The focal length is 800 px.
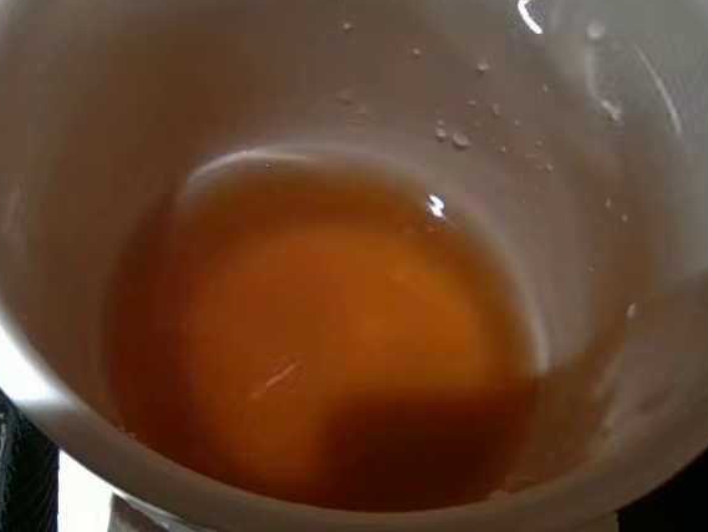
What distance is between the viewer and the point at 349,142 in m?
0.12

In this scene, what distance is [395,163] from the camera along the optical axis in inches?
5.02

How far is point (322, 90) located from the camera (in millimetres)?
116

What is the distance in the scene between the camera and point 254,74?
11.1 centimetres

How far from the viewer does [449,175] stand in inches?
4.88

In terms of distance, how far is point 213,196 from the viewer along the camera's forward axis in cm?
12.6

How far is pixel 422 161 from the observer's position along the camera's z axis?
0.12 meters

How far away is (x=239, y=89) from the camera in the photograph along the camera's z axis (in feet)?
0.37

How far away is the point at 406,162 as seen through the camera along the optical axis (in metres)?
0.13
